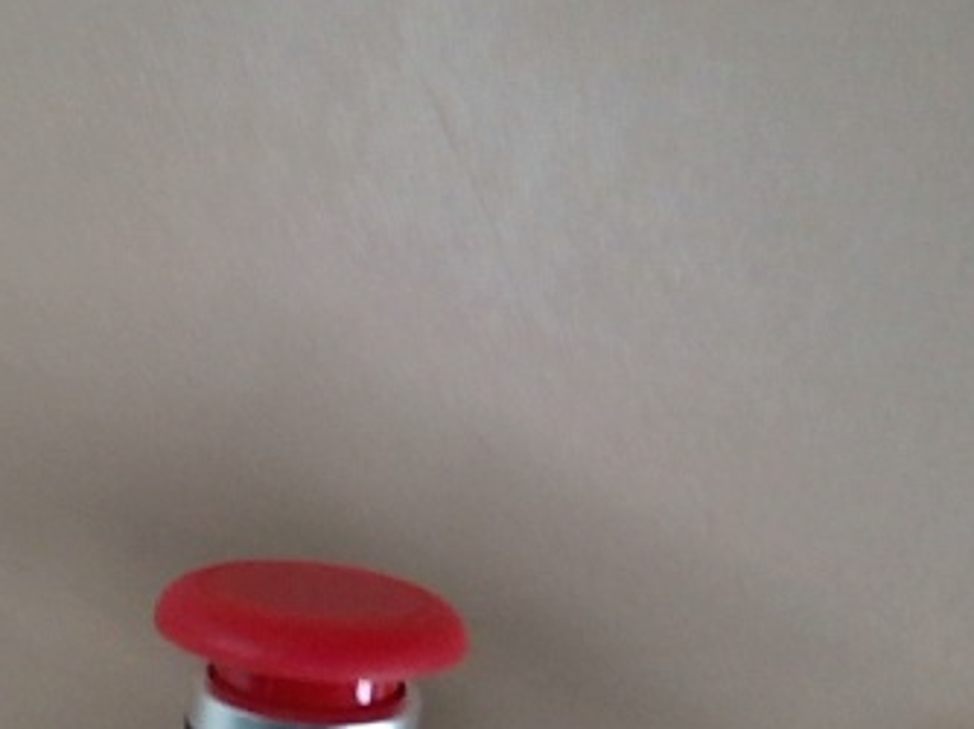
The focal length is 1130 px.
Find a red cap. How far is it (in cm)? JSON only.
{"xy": [304, 640], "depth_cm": 13.5}
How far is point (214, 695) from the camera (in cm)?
13.9
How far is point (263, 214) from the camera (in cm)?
24.1
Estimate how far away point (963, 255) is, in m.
0.235
